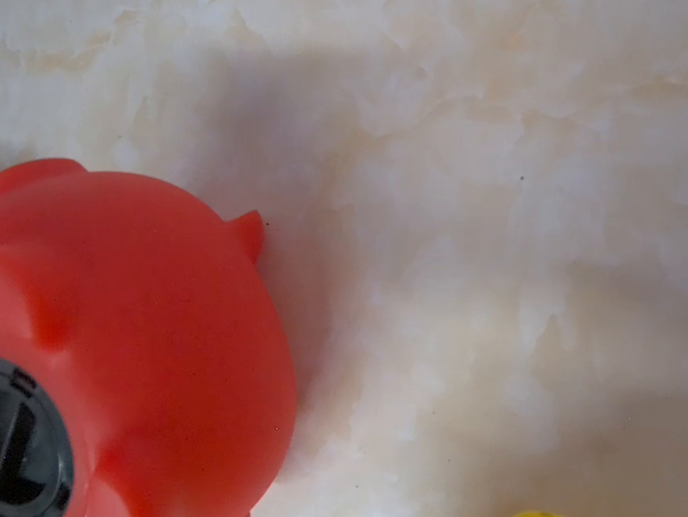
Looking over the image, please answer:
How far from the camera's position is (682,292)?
0.495 ft

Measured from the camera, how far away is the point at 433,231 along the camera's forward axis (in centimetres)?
19.1

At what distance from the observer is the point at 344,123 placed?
21.4cm

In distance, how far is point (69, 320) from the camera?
12.6cm

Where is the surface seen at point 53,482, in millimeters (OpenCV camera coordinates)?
(-69, 51, 133)

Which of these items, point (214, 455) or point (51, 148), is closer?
point (214, 455)

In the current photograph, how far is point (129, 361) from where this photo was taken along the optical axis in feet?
0.43

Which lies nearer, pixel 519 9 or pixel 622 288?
pixel 622 288

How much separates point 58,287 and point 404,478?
0.404 ft

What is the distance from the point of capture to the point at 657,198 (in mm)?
158

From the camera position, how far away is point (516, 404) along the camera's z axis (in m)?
0.17

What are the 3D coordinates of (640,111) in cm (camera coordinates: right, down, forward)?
(9.7, -4.5, 16.3)

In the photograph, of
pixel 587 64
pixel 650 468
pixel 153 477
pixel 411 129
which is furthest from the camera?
pixel 411 129

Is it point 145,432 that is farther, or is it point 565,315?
point 565,315

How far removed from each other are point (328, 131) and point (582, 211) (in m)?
0.10

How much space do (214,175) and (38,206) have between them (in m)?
0.10

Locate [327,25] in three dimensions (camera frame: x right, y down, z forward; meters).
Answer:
(-0.005, -0.087, 0.223)

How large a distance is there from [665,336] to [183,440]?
14.2cm

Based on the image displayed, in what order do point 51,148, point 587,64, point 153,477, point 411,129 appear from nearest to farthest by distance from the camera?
point 153,477 < point 587,64 < point 411,129 < point 51,148

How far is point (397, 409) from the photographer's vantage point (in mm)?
189

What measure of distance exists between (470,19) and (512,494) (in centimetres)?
15.8

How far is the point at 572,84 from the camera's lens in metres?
0.17

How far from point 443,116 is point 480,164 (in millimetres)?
23
